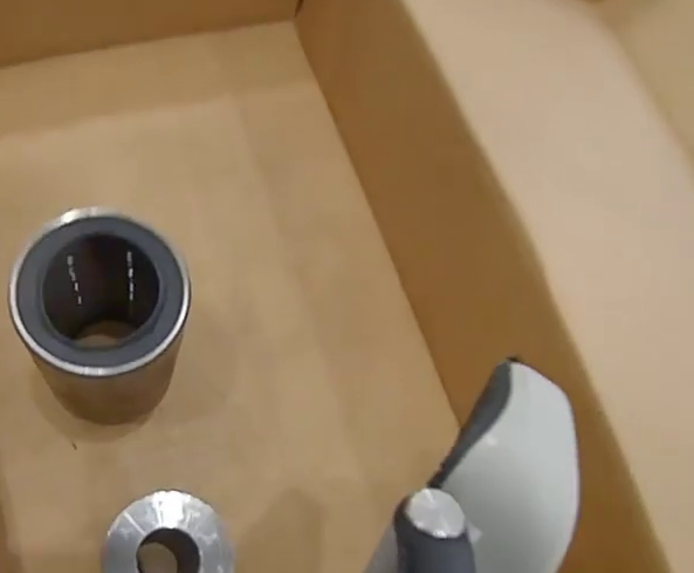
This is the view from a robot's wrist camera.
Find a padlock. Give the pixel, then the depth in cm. not found
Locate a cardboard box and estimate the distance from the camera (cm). (375, 158), 26.1 centimeters
